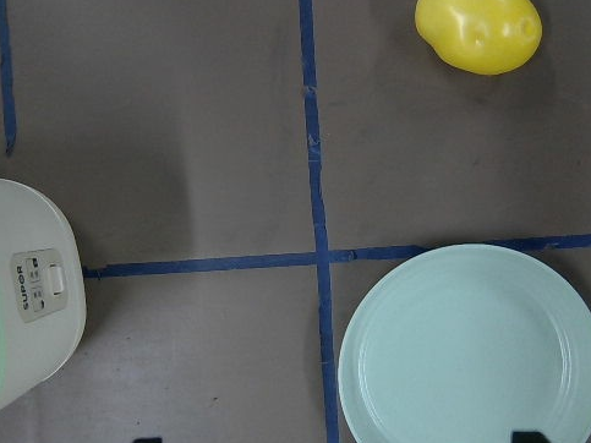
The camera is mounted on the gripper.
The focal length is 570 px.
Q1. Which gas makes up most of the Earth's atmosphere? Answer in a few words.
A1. Nitrogen gas

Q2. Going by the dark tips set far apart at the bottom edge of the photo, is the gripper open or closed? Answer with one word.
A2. Open

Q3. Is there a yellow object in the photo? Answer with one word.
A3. Yes

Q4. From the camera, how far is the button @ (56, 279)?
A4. Roughly 38.8 cm from the viewpoint.

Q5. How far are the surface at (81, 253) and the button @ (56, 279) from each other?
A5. It comes to 8.0 cm.

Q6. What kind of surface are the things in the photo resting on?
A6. They are on a flat grey-brown surface marked with lines of blue tape.

